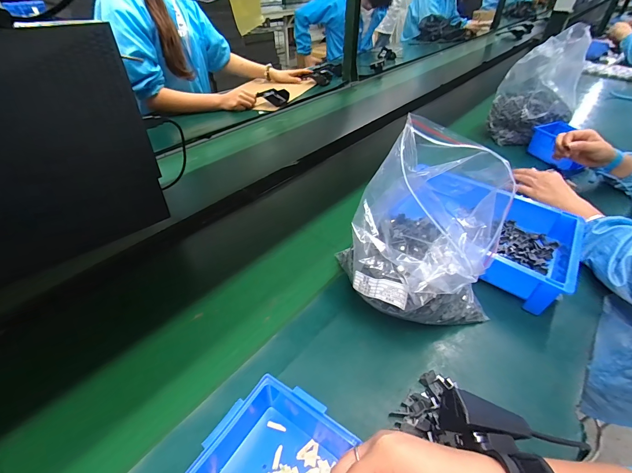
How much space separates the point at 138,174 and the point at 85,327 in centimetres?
27.5

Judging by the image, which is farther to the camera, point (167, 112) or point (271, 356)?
point (167, 112)

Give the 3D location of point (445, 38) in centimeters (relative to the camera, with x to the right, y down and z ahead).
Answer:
(96.2, -147.7, 237.9)

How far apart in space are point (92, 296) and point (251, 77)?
49.20 inches

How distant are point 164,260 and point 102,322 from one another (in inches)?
5.78

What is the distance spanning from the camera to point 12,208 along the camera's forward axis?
43.7 cm

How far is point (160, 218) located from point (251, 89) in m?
0.984

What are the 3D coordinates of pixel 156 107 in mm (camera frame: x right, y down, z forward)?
(-557, -449, 1111)

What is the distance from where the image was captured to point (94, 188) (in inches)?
19.56

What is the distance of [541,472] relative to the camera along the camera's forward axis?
0.701ft

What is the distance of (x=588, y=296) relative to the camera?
522 millimetres

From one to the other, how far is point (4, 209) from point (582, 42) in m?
1.174

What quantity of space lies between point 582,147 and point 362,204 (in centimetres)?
62.7

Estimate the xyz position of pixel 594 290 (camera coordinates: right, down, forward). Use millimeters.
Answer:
(457, 89, 525)

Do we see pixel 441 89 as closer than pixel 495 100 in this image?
No

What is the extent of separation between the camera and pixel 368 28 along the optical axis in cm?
199.8

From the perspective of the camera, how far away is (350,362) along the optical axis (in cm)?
42.0

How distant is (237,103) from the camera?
114.9 centimetres

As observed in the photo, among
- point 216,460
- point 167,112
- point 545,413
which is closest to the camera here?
point 216,460

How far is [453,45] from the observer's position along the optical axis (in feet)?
7.790

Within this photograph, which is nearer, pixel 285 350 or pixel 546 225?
pixel 285 350

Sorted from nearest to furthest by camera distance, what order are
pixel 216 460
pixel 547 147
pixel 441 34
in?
1. pixel 216 460
2. pixel 547 147
3. pixel 441 34

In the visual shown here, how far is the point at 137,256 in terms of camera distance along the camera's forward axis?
59.0 centimetres
